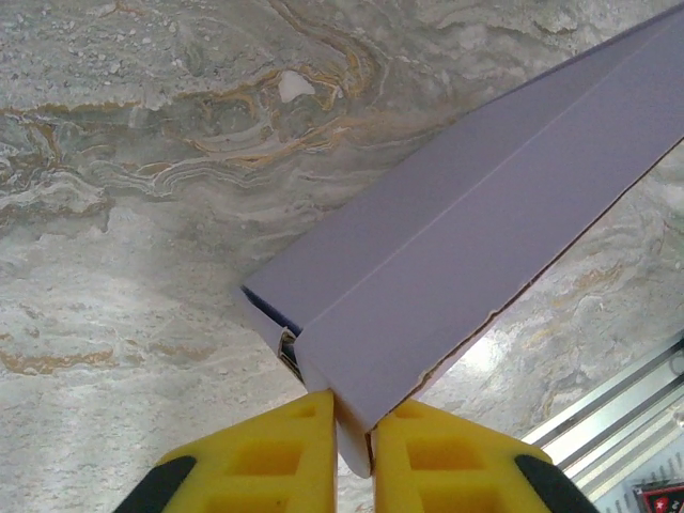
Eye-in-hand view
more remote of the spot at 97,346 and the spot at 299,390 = spot at 299,390
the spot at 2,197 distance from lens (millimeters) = 209
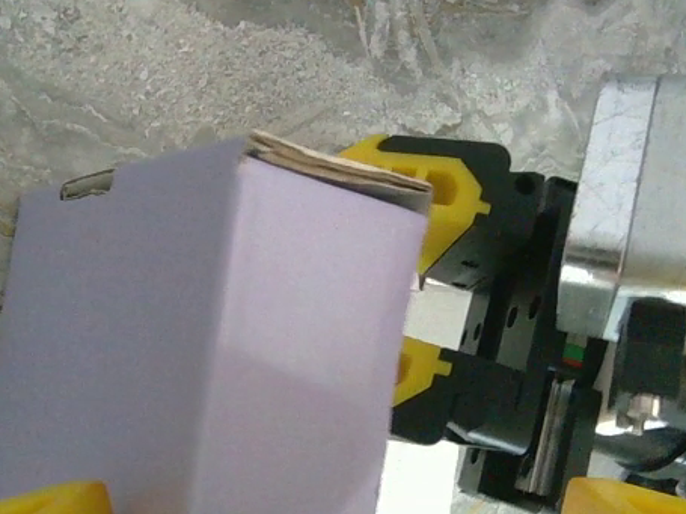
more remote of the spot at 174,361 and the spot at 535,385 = spot at 535,385
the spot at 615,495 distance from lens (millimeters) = 81
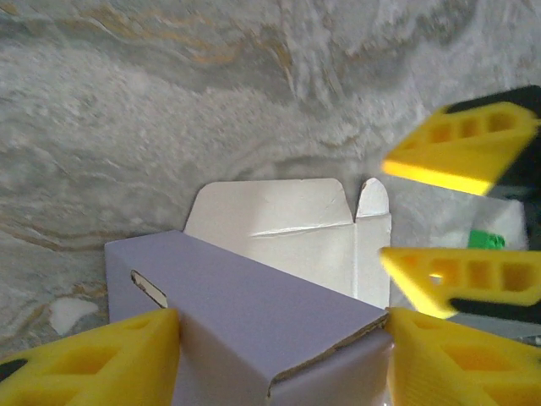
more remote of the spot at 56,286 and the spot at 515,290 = spot at 56,286
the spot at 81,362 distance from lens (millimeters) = 71
